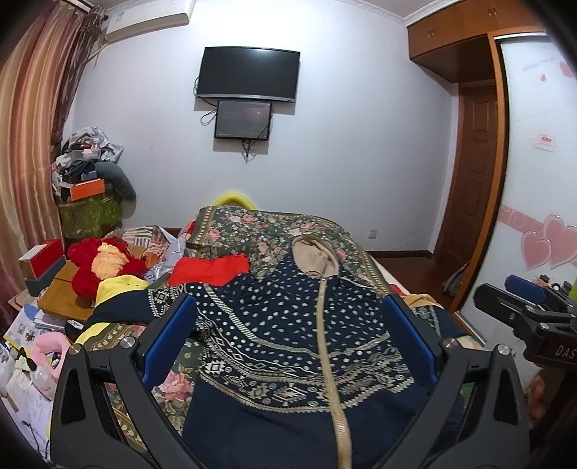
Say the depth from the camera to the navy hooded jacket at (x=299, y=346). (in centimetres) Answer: 38.6 cm
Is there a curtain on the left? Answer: Yes, there is.
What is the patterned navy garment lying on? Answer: The bed
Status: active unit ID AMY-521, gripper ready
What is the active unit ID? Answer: The active unit ID is AMY-521.
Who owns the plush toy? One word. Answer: Unknown
